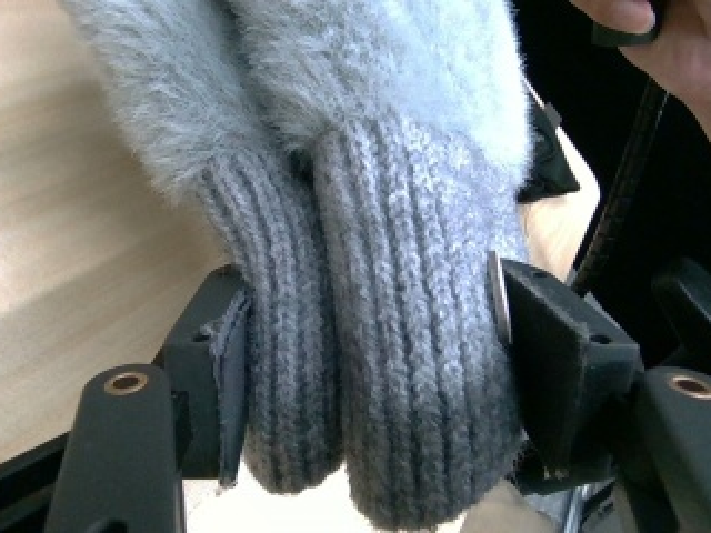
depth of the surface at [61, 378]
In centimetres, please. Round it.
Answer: 13
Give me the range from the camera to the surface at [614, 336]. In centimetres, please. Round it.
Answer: 7
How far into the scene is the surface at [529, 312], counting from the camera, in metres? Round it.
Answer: 0.08
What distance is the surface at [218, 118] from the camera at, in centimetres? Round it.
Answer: 9
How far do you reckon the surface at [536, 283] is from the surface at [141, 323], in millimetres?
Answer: 121
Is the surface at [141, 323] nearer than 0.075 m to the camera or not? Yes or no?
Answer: no
